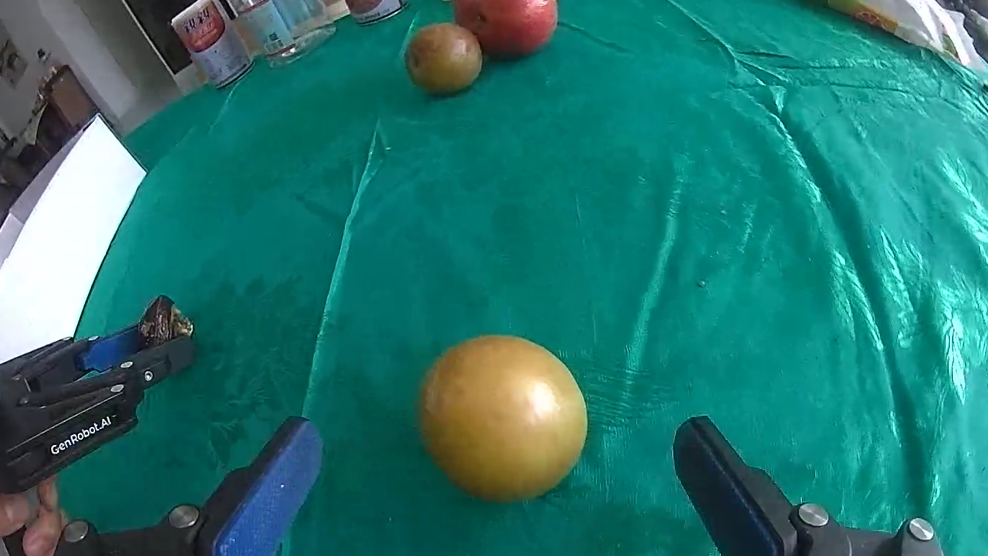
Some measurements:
In reality, the smooth yellow-orange round fruit near <502, 406> is 1.7in wide.
From the camera's viewpoint, the closer of the green cloth near <754, 211> and the smooth yellow-orange round fruit near <502, 406> is the smooth yellow-orange round fruit.
